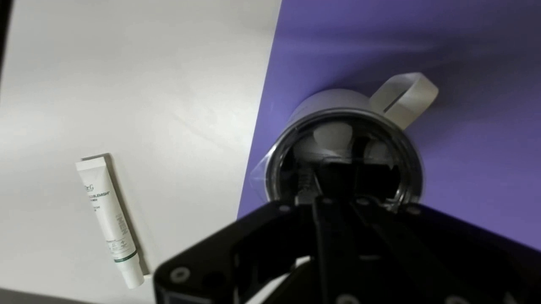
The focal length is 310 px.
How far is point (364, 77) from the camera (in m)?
0.243
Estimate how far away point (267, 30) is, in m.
0.244
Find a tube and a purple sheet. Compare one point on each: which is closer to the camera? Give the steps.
Tube: pixel (93, 171), depth ≈ 30.2 cm
Purple sheet: pixel (350, 42), depth ≈ 23.7 cm
Comparison: 23.7 < 30.2
Answer: purple sheet
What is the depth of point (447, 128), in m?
0.244
